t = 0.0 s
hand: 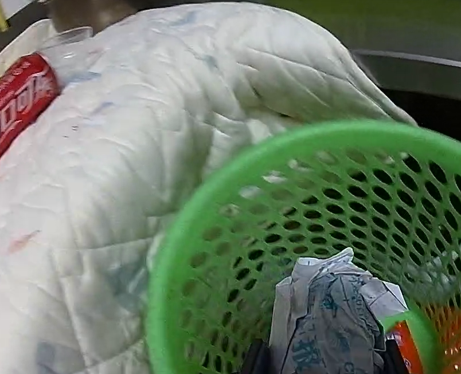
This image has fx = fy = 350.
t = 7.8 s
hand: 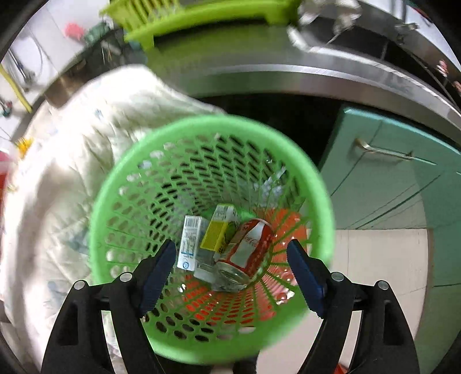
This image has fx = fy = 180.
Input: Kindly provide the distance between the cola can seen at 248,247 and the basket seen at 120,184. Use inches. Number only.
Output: 8.4
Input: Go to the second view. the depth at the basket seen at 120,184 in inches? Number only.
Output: 8.2
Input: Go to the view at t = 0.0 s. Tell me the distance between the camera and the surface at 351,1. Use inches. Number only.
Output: 12.4
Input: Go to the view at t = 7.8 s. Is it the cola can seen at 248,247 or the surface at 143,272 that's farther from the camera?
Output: cola can seen at 248,247
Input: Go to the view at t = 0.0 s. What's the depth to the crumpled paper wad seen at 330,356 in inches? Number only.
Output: 3.4
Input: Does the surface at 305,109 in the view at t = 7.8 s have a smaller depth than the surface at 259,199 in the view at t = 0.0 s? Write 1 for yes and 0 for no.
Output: 1
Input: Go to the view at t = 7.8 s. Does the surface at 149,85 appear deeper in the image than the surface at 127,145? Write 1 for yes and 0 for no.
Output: 0
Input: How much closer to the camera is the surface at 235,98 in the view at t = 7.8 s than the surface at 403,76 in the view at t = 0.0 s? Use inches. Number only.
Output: 1.5
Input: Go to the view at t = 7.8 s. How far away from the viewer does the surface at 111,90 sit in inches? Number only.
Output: 7.0
